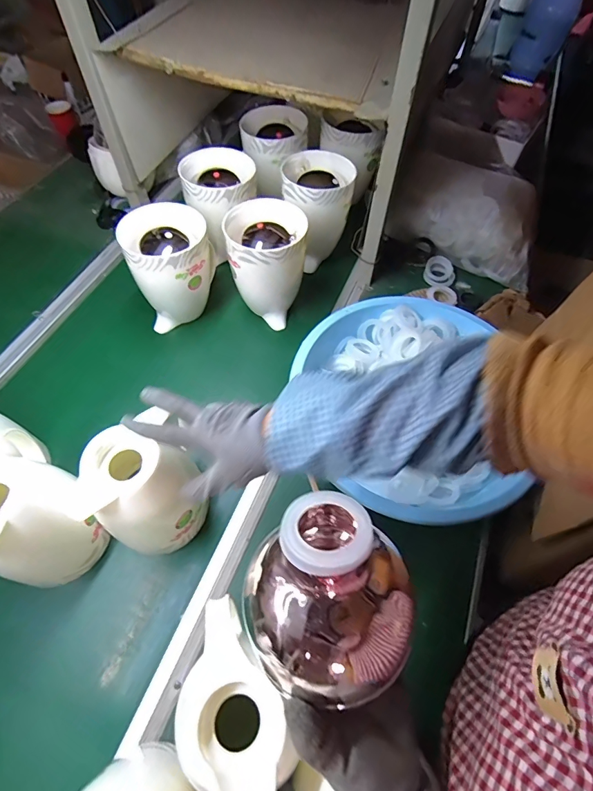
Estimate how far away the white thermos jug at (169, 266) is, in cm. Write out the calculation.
Edge pixels: (148, 203), (197, 319)
Physical span: about 23.8 cm
Span in the image = sqrt((197 - 148)^2 + (319 - 203)^2) = 126 px
Focal length: about 400 px
Distance from the camera = focal length * physical span / span in the image = 400 * 23.8 / 126 = 75.6 cm
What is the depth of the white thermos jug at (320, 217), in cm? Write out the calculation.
Edge pixels: (310, 149), (310, 274)
Physical span: about 26.9 cm
Span in the image = 274 - 149 = 125 px
Distance from the camera = focal length * physical span / span in the image = 400 * 26.9 / 125 = 86.1 cm
